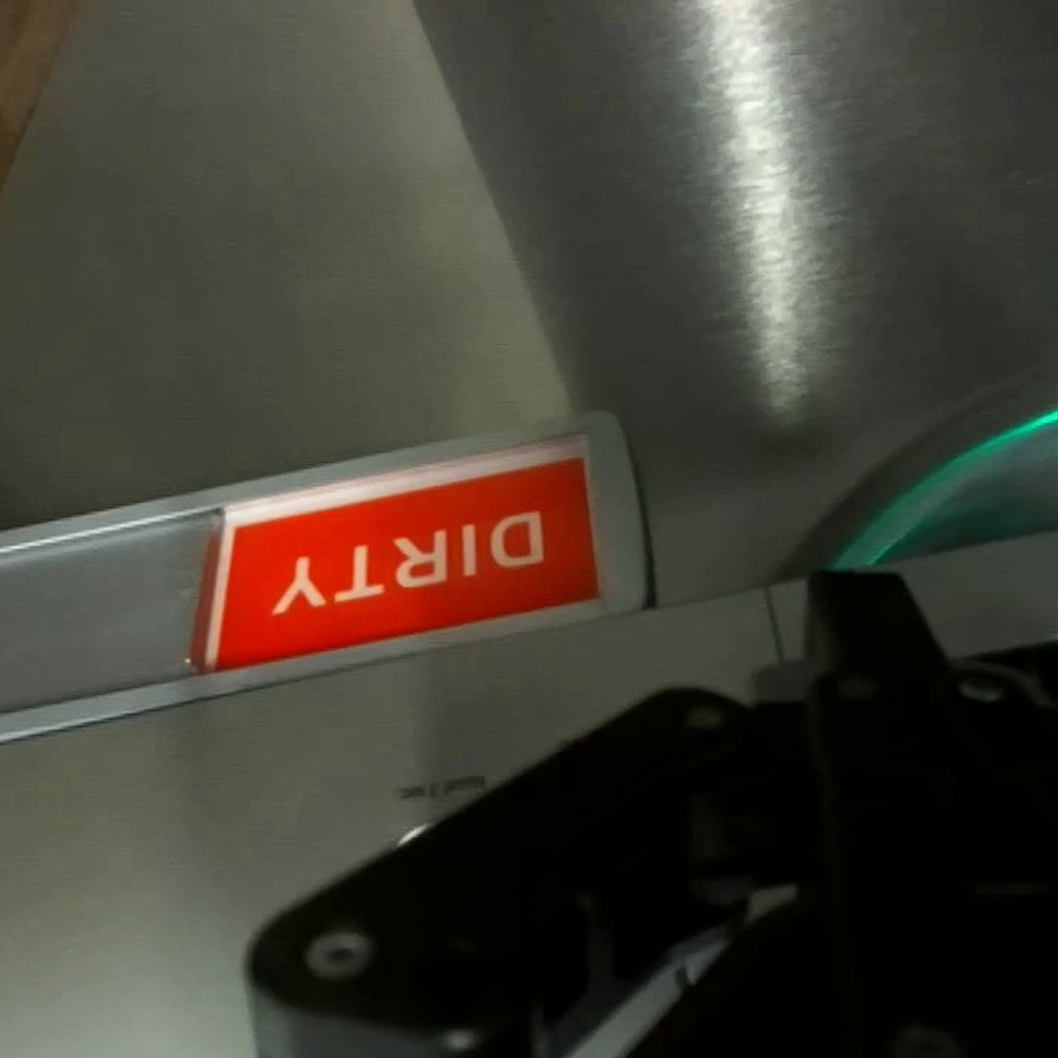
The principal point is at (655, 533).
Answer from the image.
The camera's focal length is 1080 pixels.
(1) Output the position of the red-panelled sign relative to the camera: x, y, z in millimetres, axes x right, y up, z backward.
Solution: (-49, -4, -214)
